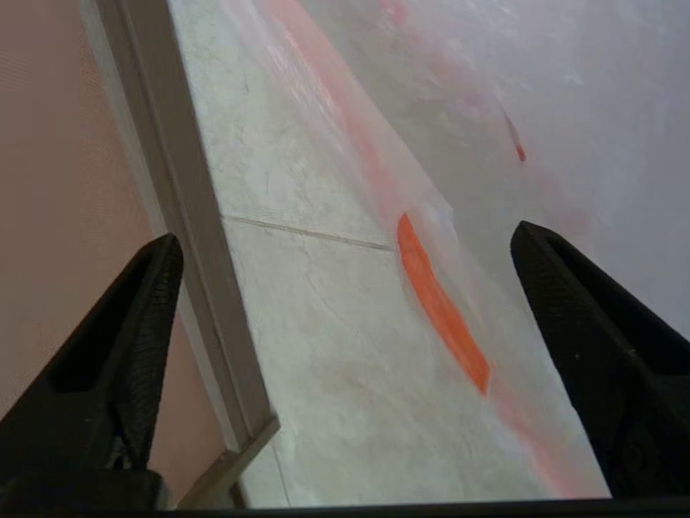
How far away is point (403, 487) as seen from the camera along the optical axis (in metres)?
0.336

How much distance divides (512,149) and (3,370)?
0.786ft

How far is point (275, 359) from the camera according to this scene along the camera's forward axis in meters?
0.344

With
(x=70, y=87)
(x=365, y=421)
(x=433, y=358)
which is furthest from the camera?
(x=365, y=421)

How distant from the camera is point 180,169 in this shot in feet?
0.877

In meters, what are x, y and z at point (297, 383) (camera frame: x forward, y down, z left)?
(0.343, 0.093, 0.037)

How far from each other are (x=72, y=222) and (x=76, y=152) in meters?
0.034

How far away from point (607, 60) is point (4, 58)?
0.226 m

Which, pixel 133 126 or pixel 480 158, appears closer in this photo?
pixel 480 158

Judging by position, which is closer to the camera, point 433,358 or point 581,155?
point 581,155

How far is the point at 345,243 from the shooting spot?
0.856 feet

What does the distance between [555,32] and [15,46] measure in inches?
8.26

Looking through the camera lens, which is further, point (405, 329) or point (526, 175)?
point (405, 329)

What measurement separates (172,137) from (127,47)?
0.169ft

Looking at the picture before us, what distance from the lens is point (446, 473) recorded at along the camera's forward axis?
0.305 meters

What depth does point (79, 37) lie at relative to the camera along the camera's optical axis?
0.207m

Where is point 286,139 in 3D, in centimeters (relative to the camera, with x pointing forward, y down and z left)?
(25.3, -6.5, 3.3)

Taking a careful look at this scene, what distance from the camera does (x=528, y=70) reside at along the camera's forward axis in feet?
0.512

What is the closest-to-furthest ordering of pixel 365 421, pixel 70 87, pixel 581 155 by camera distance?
pixel 581 155 < pixel 70 87 < pixel 365 421

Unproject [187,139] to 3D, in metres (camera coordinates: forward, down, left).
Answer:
(0.268, -0.071, 0.095)

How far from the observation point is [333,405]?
1.094 feet

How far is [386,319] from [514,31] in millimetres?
162

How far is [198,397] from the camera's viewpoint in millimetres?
311
